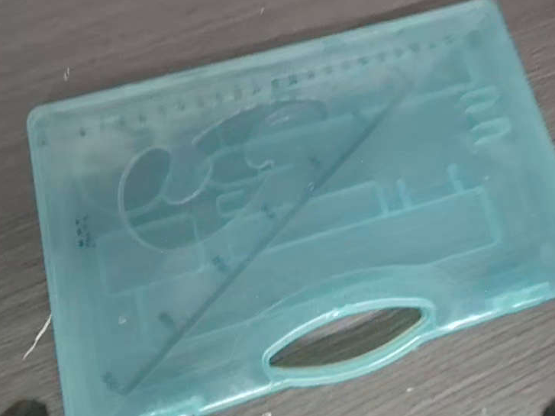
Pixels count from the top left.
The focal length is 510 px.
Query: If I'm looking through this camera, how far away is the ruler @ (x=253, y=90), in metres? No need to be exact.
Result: Its depth is about 0.29 metres.
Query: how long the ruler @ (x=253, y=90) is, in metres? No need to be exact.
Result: Looks like 0.28 metres.
